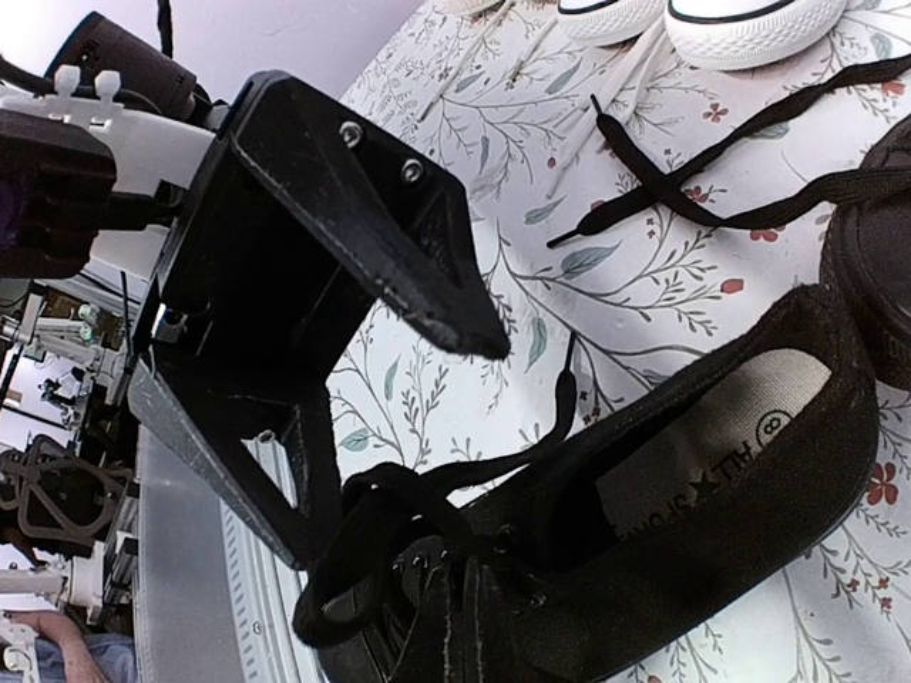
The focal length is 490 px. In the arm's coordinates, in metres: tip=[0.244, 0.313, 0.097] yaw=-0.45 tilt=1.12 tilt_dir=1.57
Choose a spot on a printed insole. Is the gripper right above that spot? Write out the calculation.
Printed insole: at (701, 454)
Where the gripper would land: (536, 583)
Error right in the picture: about 0.036 m
Error up in the picture: about 0.033 m
Picture right, in the arm's axes = (cos(yaw), sin(yaw)) = (cos(-0.45), sin(-0.45)) = (0.900, -0.435)
Picture up, in the arm's axes = (-sin(yaw), cos(yaw)) = (0.435, 0.900)
Move = error right * picture right + error up * picture up = 0.036 * (0.900, -0.435) + 0.033 * (0.435, 0.900) = (0.047, 0.014) m
Target = tip + move = (0.244, 0.313) + (0.047, 0.014) = (0.291, 0.327) m
Length of the move = sqrt(0.047^2 + 0.014^2) = 0.049 m
Lined up (within 0.02 m)? 0.049 >= 0.02, so no
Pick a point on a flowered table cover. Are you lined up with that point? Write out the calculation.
Flowered table cover: at (656, 290)
Where the gripper would land: (536, 583)
Error right in the picture: about 0.028 m
Error up in the picture: about 0.107 m
Picture right, in the arm's axes = (cos(yaw), sin(yaw)) = (cos(-0.45), sin(-0.45)) = (0.900, -0.435)
Picture up, in the arm's axes = (-sin(yaw), cos(yaw)) = (0.435, 0.900)
Move = error right * picture right + error up * picture up = 0.028 * (0.900, -0.435) + 0.107 * (0.435, 0.900) = (0.072, 0.084) m
Target = tip + move = (0.244, 0.313) + (0.072, 0.084) = (0.316, 0.397) m
Length of the move = sqrt(0.072^2 + 0.084^2) = 0.111 m
Lined up (within 0.02 m)? 0.111 >= 0.02, so no
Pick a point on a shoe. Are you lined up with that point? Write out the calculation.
Shoe: at (786, 394)
Where the gripper would land: (536, 583)
Error right in the picture: about 0.067 m
Error up in the picture: about 0.041 m
Picture right, in the arm's axes = (cos(yaw), sin(yaw)) = (cos(-0.45), sin(-0.45)) = (0.900, -0.435)
Picture up, in the arm's axes = (-sin(yaw), cos(yaw)) = (0.435, 0.900)
Move = error right * picture right + error up * picture up = 0.067 * (0.900, -0.435) + 0.041 * (0.435, 0.900) = (0.078, 0.008) m
Target = tip + move = (0.244, 0.313) + (0.078, 0.008) = (0.322, 0.321) m
Length of the move = sqrt(0.078^2 + 0.008^2) = 0.078 m
Lined up (within 0.02 m)? 0.078 >= 0.02, so no
